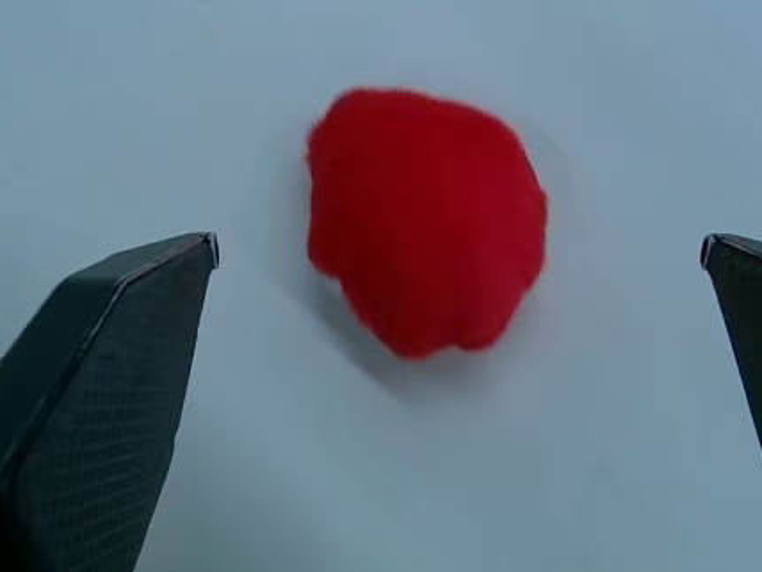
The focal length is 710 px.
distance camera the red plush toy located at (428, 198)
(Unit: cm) 15.4 centimeters
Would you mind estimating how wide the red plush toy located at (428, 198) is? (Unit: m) 0.055 meters
